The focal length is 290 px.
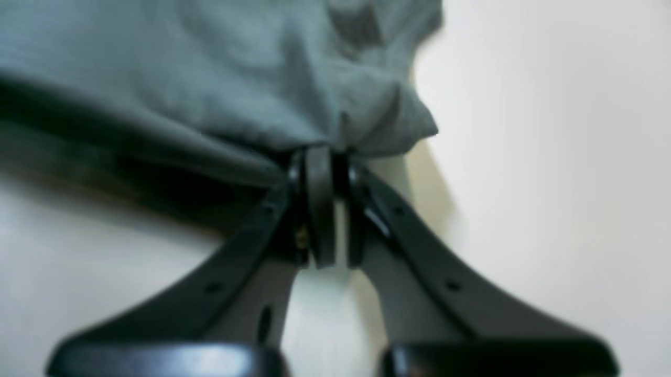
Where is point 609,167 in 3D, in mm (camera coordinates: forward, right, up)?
(179, 173, 13)

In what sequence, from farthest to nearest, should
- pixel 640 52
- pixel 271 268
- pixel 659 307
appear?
1. pixel 640 52
2. pixel 659 307
3. pixel 271 268

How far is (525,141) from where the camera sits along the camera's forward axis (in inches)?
7.48

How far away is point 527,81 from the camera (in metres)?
0.206

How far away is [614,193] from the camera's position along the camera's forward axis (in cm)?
17.4

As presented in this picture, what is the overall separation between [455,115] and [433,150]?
0.032 metres

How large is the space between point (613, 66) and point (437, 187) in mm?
161

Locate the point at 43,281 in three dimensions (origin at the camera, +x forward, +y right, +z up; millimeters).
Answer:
(177, -183, -58)

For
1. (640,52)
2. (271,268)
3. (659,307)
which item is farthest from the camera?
(640,52)

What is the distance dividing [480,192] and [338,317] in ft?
0.380

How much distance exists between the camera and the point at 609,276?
159 mm

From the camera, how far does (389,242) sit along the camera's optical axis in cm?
7.5

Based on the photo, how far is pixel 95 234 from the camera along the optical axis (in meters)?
0.186

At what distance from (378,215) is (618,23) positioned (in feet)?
0.919

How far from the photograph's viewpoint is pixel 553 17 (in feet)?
0.732

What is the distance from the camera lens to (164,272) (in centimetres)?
17.4

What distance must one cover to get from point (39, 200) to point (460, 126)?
297 mm

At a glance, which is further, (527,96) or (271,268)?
(527,96)

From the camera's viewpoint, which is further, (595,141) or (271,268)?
(595,141)

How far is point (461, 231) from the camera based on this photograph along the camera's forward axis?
173 mm

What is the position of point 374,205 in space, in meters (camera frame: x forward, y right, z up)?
(0.086, 0.011, -0.005)

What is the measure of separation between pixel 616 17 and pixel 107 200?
40.1 centimetres

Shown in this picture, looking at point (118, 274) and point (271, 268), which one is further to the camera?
point (118, 274)
